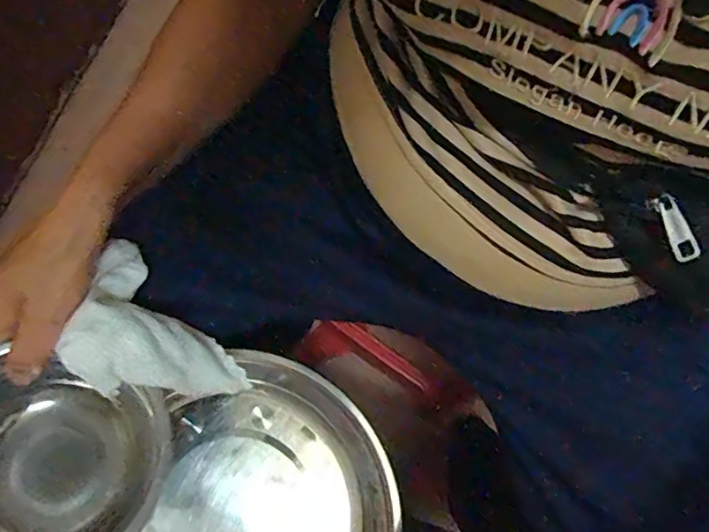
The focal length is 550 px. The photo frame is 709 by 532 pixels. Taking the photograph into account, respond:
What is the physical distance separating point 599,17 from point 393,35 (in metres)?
0.146

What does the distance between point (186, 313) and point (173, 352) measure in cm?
8.6

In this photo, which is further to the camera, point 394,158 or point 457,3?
point 394,158

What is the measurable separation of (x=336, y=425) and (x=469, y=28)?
325 mm

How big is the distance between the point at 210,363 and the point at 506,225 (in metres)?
0.216

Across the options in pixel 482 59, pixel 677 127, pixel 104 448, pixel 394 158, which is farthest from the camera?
pixel 104 448

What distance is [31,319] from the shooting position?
0.329m

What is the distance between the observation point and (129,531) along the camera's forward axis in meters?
0.308

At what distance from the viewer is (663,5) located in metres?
0.195

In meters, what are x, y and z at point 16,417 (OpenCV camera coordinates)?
(-0.222, 0.100, 0.352)

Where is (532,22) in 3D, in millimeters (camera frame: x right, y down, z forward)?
(72, -99, 228)

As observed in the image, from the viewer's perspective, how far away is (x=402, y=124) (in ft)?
1.074

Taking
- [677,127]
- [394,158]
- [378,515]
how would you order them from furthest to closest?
[378,515], [394,158], [677,127]

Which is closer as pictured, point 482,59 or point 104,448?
point 482,59

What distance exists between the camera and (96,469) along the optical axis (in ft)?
1.181

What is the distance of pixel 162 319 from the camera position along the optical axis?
14.50 inches

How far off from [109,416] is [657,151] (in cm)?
35.7

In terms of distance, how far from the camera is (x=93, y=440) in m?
0.366

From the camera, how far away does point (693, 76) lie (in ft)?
0.679

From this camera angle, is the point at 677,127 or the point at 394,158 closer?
the point at 677,127

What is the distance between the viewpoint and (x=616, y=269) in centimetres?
32.8

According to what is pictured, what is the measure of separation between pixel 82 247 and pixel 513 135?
265 mm

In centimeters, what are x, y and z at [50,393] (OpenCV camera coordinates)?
(-20.5, 8.6, 36.3)
